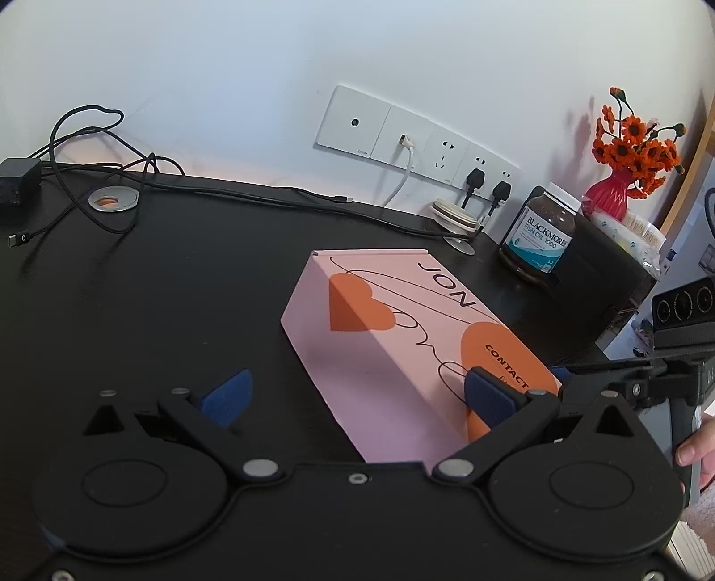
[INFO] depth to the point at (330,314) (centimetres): 19
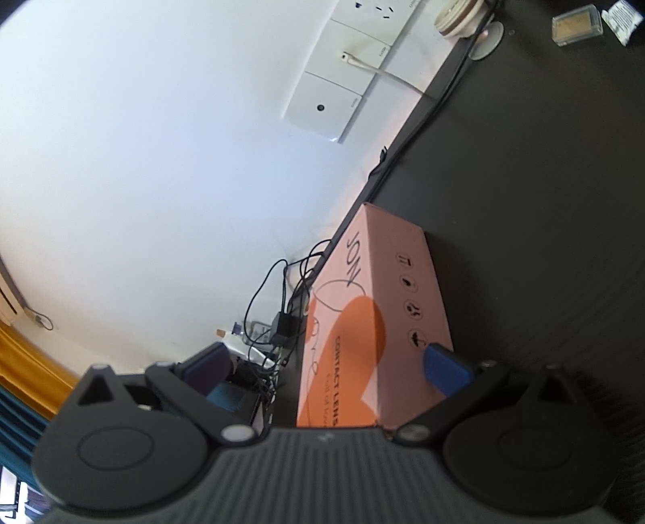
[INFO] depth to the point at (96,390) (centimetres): 6
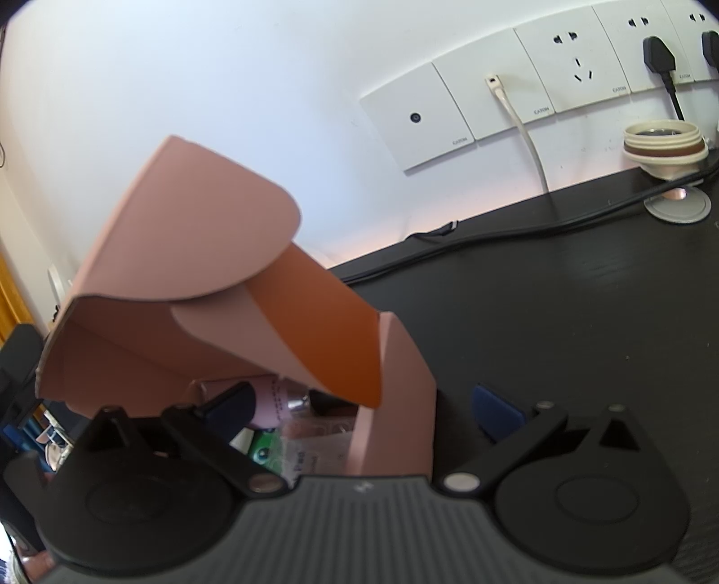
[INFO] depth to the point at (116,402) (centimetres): 17
